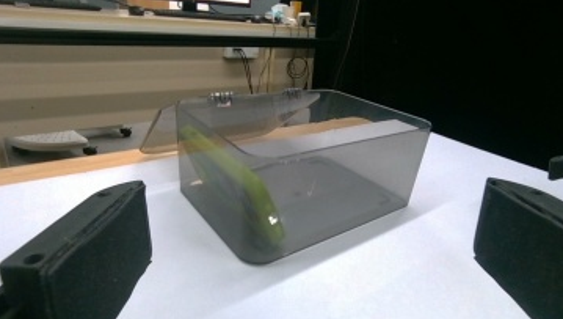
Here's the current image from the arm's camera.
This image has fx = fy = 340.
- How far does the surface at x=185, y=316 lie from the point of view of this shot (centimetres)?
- 22.6 cm, roughly.
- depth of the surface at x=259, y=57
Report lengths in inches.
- Depth: 66.1 in.
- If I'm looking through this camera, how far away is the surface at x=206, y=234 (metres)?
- That's 0.310 m.
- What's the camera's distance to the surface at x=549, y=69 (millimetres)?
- 1107 mm.
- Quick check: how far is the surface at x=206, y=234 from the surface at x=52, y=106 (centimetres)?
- Straight line: 126.7 cm.
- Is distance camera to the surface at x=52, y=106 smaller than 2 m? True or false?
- true
